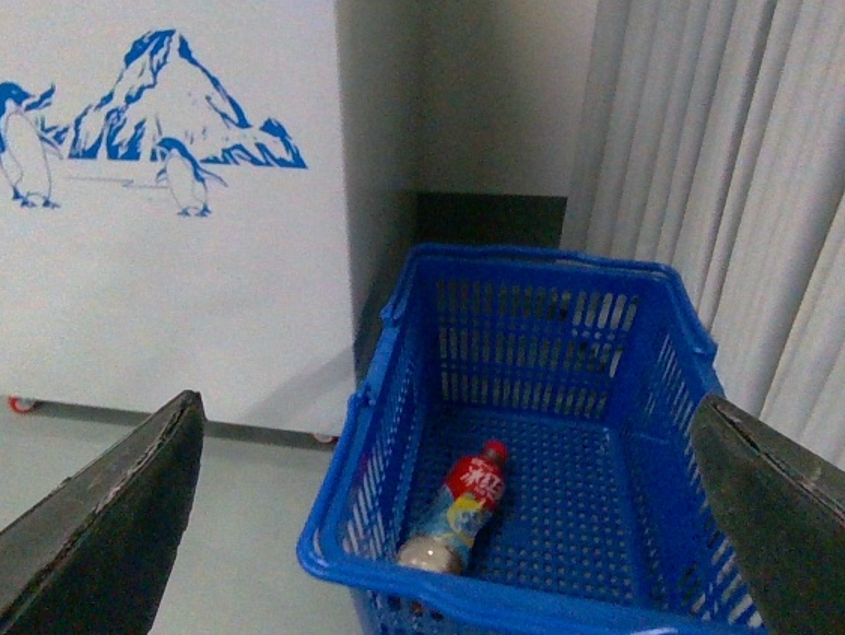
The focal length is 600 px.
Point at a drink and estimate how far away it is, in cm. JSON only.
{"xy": [439, 545], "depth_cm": 59.8}
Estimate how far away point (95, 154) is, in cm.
56.7
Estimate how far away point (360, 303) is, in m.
0.652
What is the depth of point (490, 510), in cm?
66.1
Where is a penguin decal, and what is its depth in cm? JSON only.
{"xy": [185, 175], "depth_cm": 57.0}
